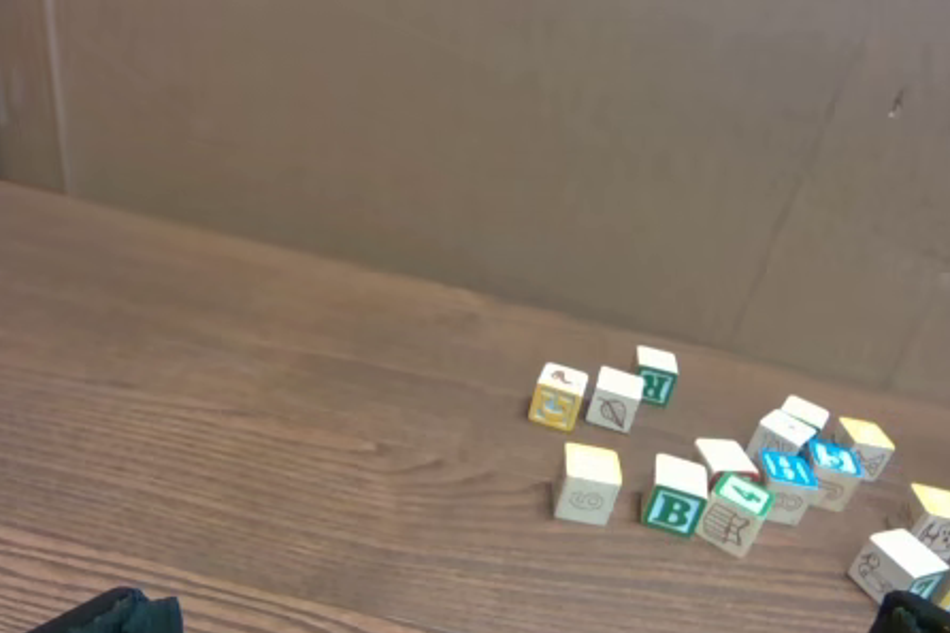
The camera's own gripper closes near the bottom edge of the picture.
Under 51 cm from my fingertips to the white cube at <899, 565>? (Y/N)

Y

